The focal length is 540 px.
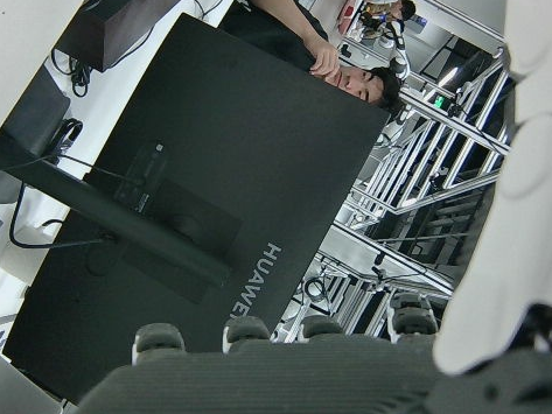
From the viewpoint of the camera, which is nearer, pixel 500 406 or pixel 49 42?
pixel 500 406

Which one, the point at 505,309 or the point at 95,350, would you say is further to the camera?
the point at 95,350

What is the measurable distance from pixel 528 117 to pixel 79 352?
0.729 metres

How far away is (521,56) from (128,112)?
0.670 metres

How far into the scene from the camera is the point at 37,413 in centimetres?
81.6

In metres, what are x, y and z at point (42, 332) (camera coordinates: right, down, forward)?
(-0.316, 0.171, 0.741)

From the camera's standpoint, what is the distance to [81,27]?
62.0cm

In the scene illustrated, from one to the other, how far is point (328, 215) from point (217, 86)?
0.731 feet

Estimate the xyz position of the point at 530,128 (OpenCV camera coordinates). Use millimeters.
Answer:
(46, -14, 97)

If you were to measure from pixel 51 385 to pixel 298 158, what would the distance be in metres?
0.451

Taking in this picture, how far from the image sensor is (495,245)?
9.2cm

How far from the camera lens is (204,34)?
72.1 centimetres

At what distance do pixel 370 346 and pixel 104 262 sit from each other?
652mm

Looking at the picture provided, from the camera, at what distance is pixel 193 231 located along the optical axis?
2.297 feet

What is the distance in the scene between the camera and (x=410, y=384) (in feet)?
0.335

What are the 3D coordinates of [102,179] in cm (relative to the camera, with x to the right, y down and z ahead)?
(-23.3, -3.8, 72.6)

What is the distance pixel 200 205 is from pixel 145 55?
390 millimetres

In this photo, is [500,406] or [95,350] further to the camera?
[95,350]

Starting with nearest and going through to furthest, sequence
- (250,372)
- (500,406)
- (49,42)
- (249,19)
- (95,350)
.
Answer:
(500,406), (250,372), (49,42), (95,350), (249,19)

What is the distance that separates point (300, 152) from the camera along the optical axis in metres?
0.687

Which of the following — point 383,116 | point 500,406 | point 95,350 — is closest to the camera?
point 500,406

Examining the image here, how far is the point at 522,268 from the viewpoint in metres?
0.087

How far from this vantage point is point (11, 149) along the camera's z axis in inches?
23.58
